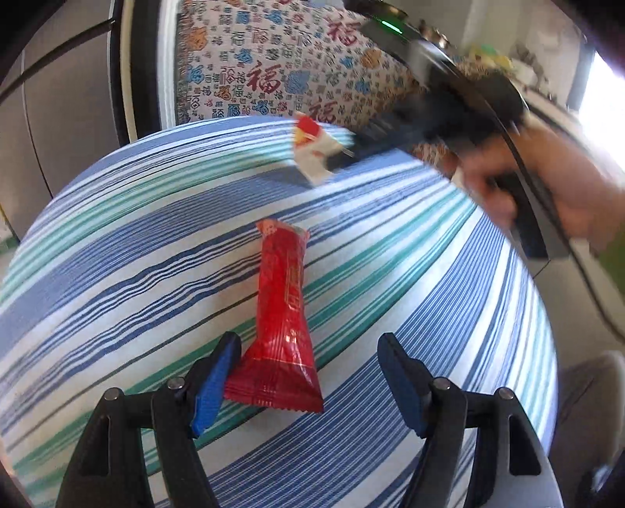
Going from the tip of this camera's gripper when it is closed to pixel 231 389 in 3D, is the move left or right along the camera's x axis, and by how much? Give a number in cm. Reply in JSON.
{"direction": "left", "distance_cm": 3.4}

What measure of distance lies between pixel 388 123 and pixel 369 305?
120mm

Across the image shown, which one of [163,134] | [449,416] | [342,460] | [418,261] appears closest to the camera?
[449,416]

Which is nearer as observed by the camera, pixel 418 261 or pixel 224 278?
pixel 224 278

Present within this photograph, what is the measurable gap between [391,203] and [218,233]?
17.1cm

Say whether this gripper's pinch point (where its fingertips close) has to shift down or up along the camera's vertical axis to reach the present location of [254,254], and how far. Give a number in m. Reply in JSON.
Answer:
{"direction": "up", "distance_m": 0.045}

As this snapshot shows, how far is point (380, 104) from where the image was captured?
80.6cm

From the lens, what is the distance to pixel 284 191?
0.687 feet

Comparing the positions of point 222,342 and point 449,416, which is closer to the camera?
point 449,416

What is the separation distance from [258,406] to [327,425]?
35 millimetres

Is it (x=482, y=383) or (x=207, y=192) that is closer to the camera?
(x=482, y=383)

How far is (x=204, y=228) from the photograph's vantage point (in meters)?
0.16

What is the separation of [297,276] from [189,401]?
3.29 inches

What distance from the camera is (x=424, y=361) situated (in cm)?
13.0

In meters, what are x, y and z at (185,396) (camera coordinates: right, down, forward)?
(-0.042, 0.043, 0.065)

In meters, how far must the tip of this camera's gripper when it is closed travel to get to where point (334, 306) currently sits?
0.02

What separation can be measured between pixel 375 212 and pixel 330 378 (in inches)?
6.15

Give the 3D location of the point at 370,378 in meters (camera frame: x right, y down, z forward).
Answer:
(0.034, 0.059, 0.119)

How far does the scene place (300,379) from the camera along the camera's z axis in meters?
0.10

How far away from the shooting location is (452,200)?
0.28 metres

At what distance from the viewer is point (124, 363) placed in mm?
95

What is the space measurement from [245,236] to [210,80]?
76.5cm

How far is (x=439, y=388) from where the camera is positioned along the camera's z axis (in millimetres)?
66

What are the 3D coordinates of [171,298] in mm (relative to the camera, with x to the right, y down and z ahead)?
(-81, 17, 125)

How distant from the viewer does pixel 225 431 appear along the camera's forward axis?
89 millimetres

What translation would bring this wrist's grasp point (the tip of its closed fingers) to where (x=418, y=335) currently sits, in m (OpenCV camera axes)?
(0.072, 0.008, 0.010)

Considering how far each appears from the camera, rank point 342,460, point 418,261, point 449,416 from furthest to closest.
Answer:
point 418,261 → point 342,460 → point 449,416
